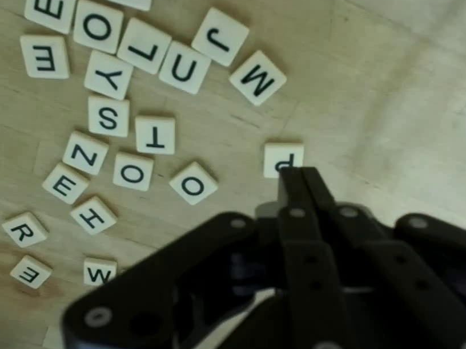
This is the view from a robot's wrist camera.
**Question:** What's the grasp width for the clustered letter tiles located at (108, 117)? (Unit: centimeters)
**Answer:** About 1.9 cm.

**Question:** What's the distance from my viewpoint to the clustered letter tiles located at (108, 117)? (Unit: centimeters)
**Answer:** About 19.6 cm.

